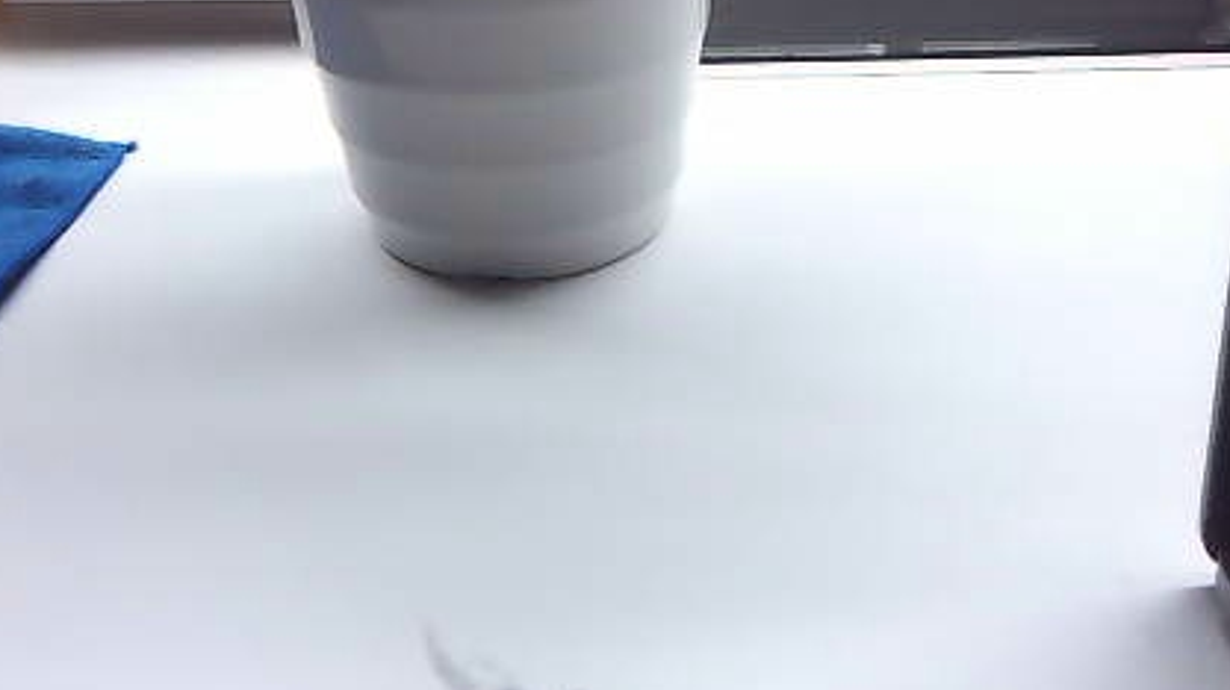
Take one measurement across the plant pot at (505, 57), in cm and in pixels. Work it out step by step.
True span: about 12.4 cm
Opposite edges: (316, 62), (699, 44)
Span in pixels = sqrt((699 - 316)^2 + (62 - 44)^2) = 383 px
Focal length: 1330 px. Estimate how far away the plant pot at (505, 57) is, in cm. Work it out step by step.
Depth = focal length * true span / span in pixels = 1330 * 12.4 / 383 = 43.1 cm
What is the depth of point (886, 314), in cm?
43.1
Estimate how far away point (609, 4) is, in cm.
40.0
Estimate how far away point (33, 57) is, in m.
0.659
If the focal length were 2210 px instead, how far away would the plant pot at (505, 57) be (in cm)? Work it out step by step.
Depth = focal length * true span / span in pixels = 2210 * 12.4 / 383 = 71.6 cm
